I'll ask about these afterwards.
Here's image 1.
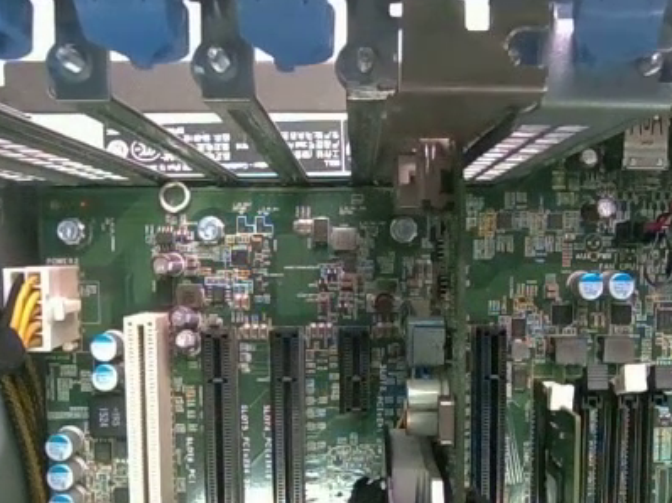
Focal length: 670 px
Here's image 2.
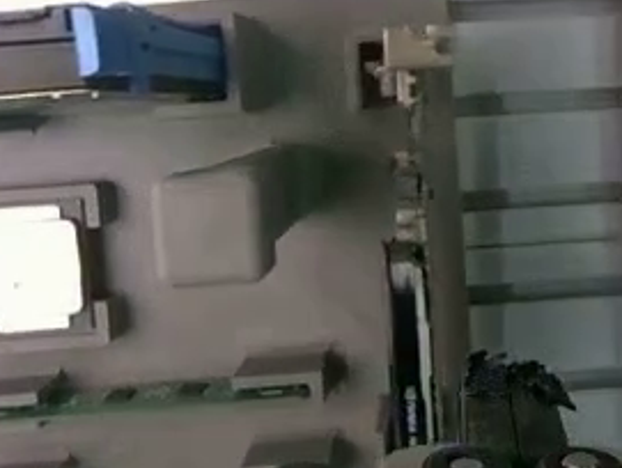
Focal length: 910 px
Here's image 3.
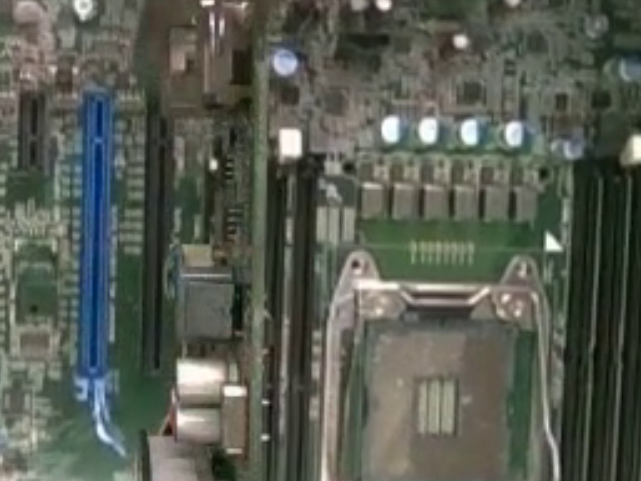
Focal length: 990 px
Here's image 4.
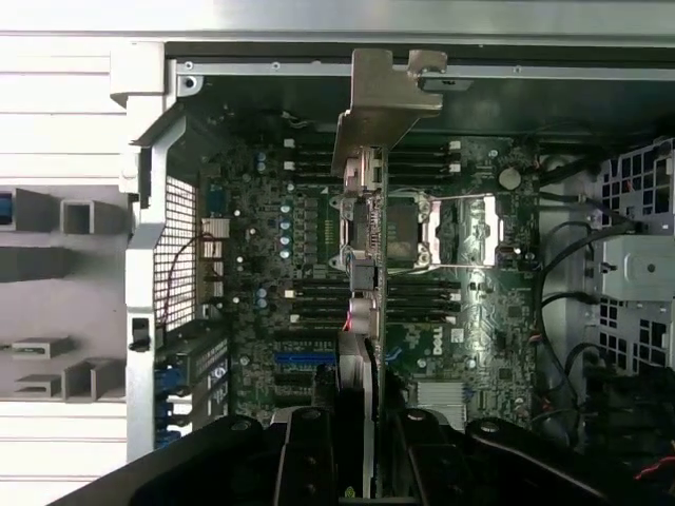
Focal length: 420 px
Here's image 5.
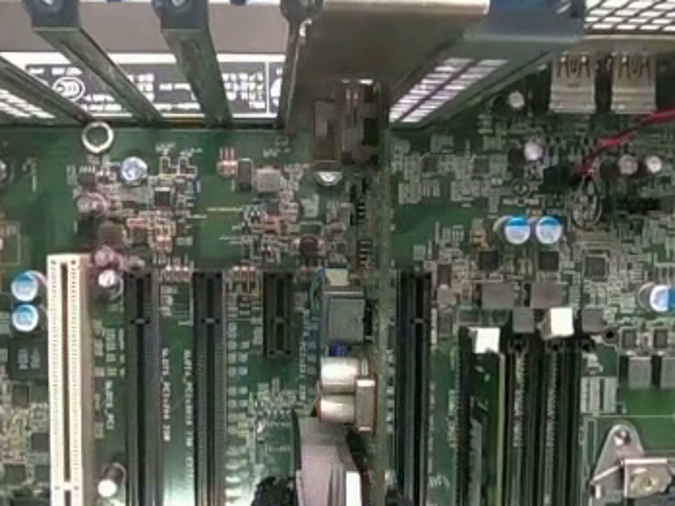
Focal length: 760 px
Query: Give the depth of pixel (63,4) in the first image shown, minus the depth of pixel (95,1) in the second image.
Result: -11 inches
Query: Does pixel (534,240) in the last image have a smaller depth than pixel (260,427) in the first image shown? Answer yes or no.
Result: no
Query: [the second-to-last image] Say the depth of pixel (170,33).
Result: approximately 16 inches
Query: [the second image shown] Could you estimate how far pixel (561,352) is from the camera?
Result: approximately 15 inches
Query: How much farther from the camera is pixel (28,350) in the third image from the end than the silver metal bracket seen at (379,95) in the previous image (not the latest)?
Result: 8 inches
